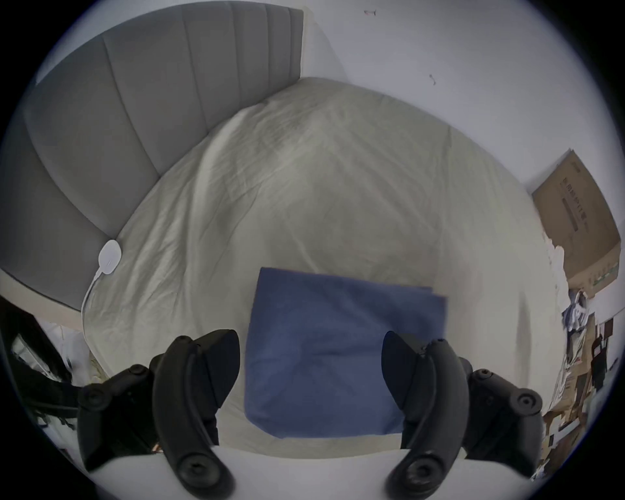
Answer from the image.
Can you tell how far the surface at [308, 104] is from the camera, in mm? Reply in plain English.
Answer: I'd say 450 millimetres.
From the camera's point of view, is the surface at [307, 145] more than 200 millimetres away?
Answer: Yes
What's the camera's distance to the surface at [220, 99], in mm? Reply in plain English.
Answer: Estimated at 329 millimetres.
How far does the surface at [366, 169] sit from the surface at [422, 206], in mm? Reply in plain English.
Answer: Somewhere around 131 millimetres.
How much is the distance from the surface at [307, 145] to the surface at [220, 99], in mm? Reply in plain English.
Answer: Roughly 284 millimetres.
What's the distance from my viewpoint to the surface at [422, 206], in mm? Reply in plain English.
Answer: I'd estimate 309 millimetres.
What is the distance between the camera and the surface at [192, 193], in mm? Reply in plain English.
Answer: Maybe 271 millimetres.
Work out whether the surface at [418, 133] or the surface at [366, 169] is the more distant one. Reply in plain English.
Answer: That would be the surface at [418, 133].
